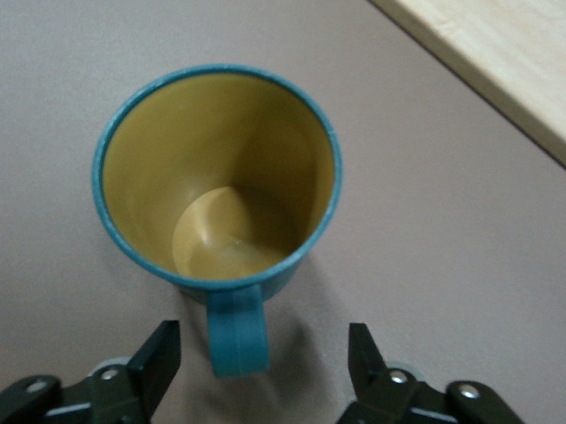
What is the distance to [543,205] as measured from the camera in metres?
0.23

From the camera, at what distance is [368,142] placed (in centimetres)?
23.6

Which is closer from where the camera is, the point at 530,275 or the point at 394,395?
the point at 394,395

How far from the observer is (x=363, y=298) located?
19.6 cm

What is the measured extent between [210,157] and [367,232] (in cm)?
10.3

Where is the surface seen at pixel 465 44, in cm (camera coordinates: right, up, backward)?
(13.8, 12.7, -25.9)

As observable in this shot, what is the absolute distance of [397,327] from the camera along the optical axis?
19.1 cm

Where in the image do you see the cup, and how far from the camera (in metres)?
[216, 182], 0.201 metres

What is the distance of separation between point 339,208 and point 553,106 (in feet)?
0.58

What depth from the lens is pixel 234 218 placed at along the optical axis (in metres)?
0.20

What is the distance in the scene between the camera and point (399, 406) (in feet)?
0.30

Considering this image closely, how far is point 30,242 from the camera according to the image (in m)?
0.19

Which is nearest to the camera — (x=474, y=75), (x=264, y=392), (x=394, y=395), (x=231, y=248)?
(x=394, y=395)

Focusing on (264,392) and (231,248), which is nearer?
(264,392)

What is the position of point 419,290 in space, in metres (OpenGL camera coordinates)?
(0.080, -0.046, -0.200)

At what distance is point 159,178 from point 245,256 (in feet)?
0.22

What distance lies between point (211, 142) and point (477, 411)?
143 millimetres

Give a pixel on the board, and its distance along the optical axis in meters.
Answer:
[496, 52], 0.258 meters

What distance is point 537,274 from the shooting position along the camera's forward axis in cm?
20.9
